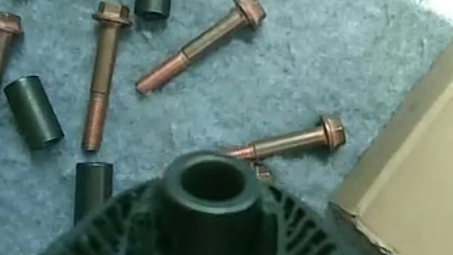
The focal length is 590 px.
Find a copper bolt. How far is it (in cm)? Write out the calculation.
Location: (248, 13)
Endpoints: (152, 69), (259, 4)
Span in pixels = √((259 − 152)² + (69 − 4)²) = 125 px
True span ≈ 6.3 cm
Distance from the camera = focal length × true span / span in pixels = 590 × 6.3 / 125 = 29.7 cm
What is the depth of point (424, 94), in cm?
27.6
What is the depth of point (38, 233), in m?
0.295
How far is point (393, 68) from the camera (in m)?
0.309
